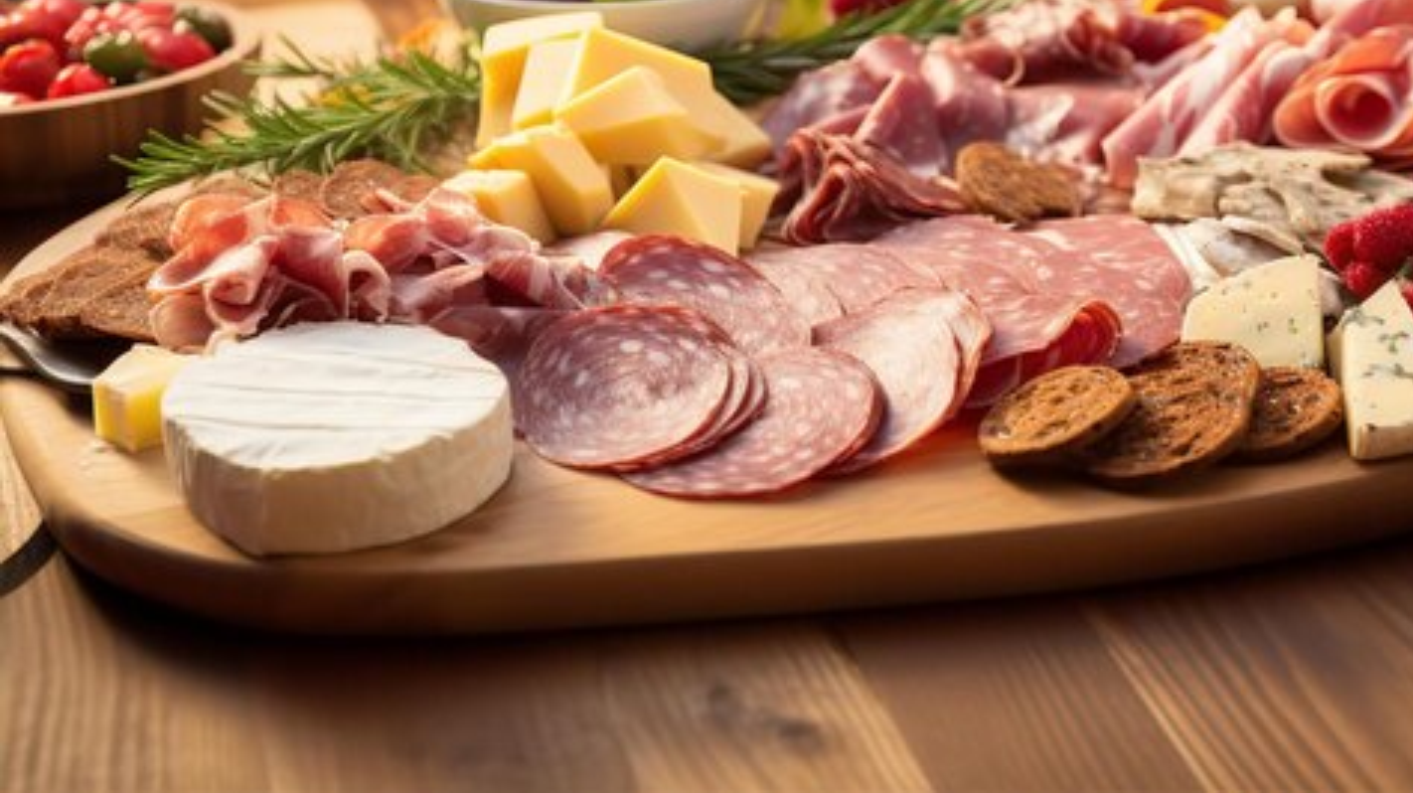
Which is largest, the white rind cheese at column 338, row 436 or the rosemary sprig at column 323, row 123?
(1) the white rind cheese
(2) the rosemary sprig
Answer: (2)
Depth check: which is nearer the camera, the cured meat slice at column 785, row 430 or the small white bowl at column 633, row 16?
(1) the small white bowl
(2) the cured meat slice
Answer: (2)
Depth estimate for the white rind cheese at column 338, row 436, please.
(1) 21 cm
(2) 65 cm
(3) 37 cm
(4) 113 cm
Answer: (4)
